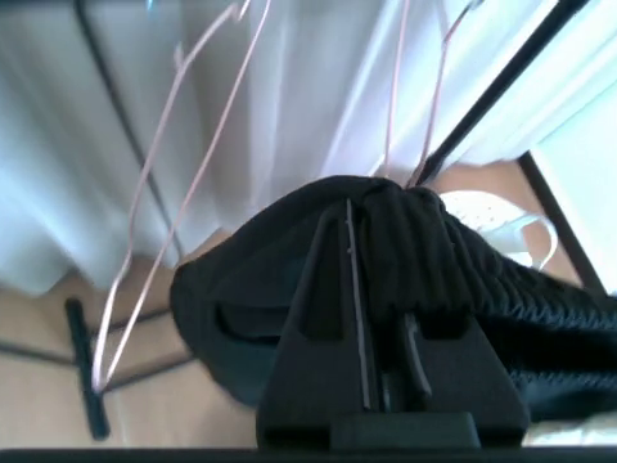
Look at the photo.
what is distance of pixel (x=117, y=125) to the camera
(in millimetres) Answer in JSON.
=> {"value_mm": 686}
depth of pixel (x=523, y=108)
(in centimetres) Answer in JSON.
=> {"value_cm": 125.7}
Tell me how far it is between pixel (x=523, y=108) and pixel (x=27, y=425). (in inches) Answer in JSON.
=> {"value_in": 65.5}
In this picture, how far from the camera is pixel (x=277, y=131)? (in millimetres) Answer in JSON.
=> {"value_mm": 998}
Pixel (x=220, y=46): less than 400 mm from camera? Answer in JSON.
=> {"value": false}
